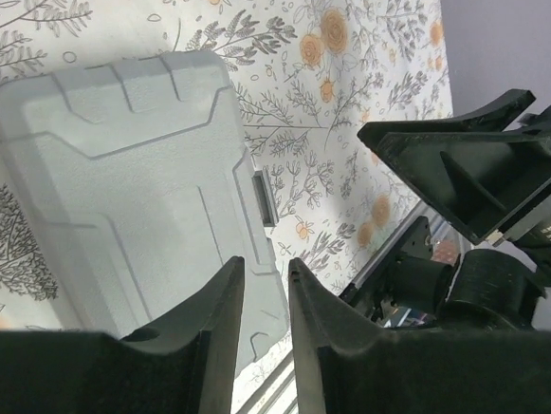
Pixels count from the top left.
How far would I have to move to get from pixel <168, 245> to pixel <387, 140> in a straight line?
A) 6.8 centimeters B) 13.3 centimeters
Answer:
B) 13.3 centimeters
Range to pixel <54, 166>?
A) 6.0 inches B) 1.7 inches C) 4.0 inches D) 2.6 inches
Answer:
A) 6.0 inches
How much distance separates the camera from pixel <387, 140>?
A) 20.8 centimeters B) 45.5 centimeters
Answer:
A) 20.8 centimeters
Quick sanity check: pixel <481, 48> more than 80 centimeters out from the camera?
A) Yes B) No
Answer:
B) No
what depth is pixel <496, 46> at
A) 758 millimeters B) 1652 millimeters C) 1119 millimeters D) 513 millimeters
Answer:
D) 513 millimeters
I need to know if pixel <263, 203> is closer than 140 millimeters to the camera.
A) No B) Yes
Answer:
A) No
